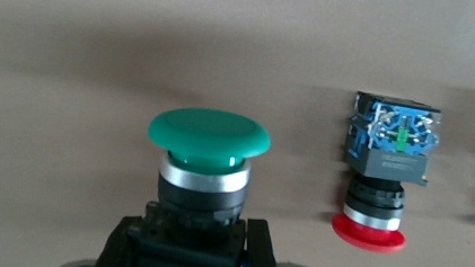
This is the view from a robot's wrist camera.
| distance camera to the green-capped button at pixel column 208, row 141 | 13.7cm |
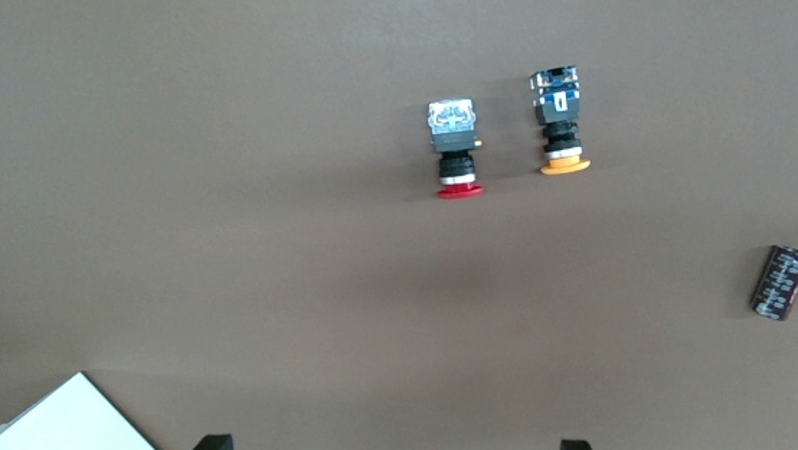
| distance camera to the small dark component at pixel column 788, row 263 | 47.5cm |
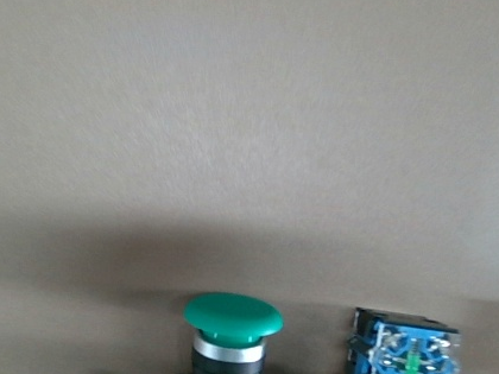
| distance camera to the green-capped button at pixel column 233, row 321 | 17.2cm |
